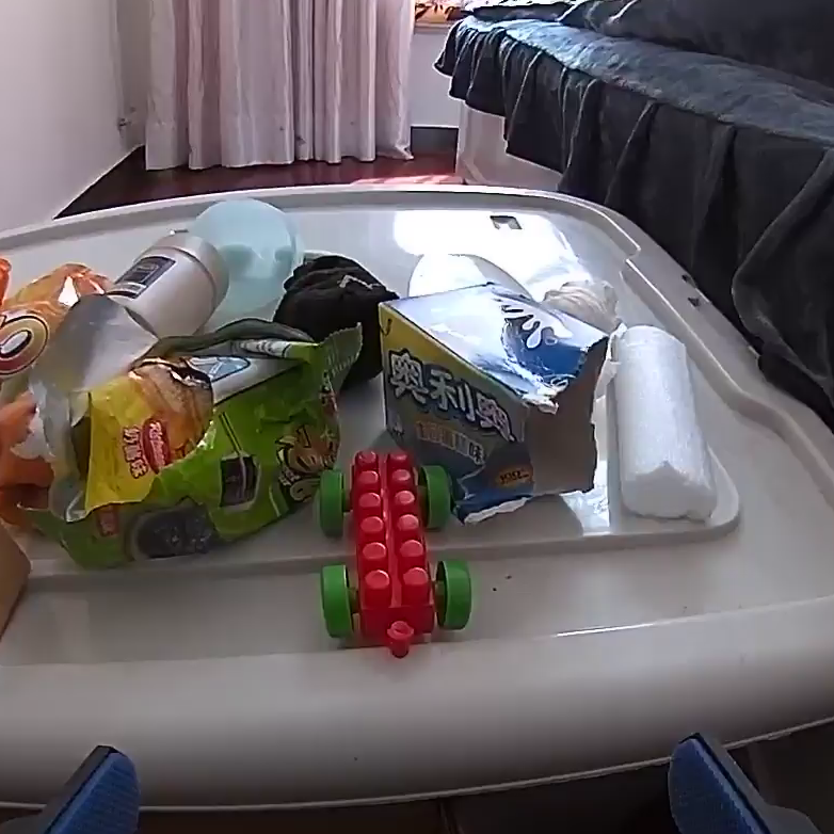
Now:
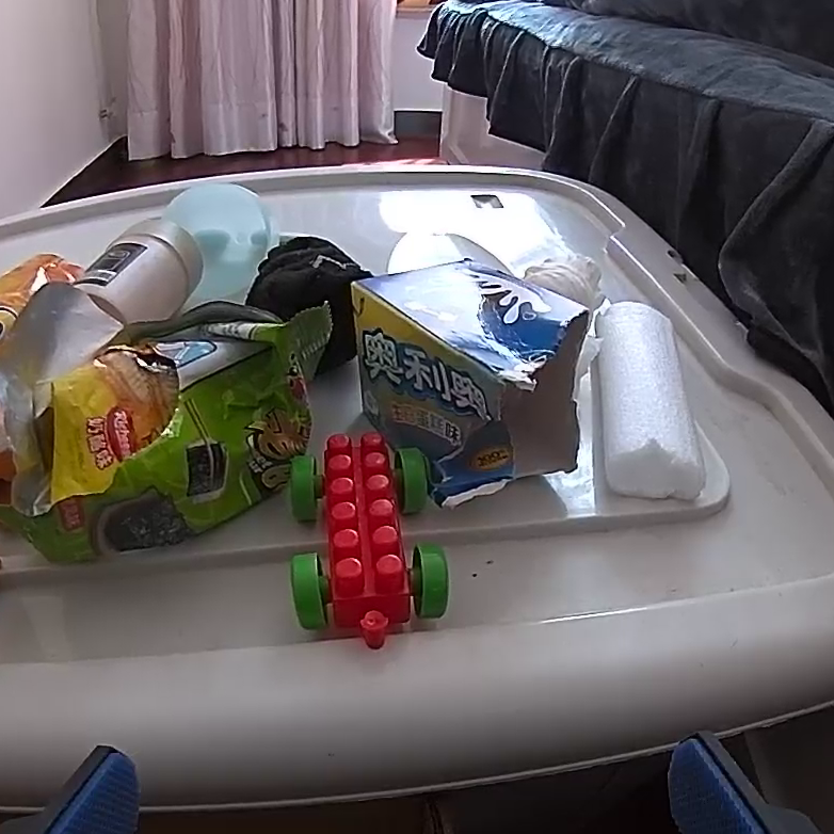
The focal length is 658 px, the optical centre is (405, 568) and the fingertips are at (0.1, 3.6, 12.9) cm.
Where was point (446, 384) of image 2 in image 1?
[471, 405]
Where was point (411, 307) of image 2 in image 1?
[437, 329]
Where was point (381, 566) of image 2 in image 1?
[407, 579]
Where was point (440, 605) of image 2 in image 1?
[463, 617]
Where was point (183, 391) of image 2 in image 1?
[218, 405]
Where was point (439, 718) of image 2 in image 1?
[462, 725]
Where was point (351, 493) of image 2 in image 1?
[379, 507]
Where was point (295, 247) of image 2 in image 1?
[322, 266]
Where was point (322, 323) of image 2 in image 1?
[354, 343]
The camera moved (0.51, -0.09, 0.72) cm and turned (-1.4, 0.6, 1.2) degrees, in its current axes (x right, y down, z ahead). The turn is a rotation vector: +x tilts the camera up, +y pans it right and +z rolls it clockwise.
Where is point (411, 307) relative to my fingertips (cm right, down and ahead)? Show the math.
In image 1: (437, 329)
Lens distortion: too large to triangulate
Estimated depth ≈ 18.7 cm
Right of the camera ≈ 0.2 cm
Down from the camera ≈ -7.9 cm
Offset = (right, down, depth) − fingertips = (0.2, -7.9, 18.7) − (0.1, 3.6, 12.9) = (0.1, -11.5, 5.8) cm
Between the fingers? no
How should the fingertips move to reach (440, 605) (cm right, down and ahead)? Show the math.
In image 1: (463, 617)
Lens distortion: small
Corrected for the turn = (463, 617) rotated by (1.4, -0.6, -1.2) degrees = (457, 600)
Disparity in x = 457 − 440 = 17 px
Pixels from centre = 457 − 405 = 52 px
Depth = (focal length × move right − pixels from centre × move ahead) ÷ disparity = (658 × 0.51 − 52 × 0.72) ÷ 17 = (335.58 − 37.44) ÷ 17 = 298.14 ÷ 17 = 17.5 cm
Right of the camera = (x − centre x) × depth ÷ focal length = (440 − 405) × 17.5 ÷ 658 = 0.9 cm
Down from the camera = (y − centre y) × depth ÷ focal length = (605 − 568) × 17.5 ÷ 658 = 1.0 cm
Offset = (right, down, depth) − fingertips = (0.9, 1.0, 17.5) − (0.1, 3.6, 12.9) = (0.8, -2.6, 4.6) cm
Between the fingers? no
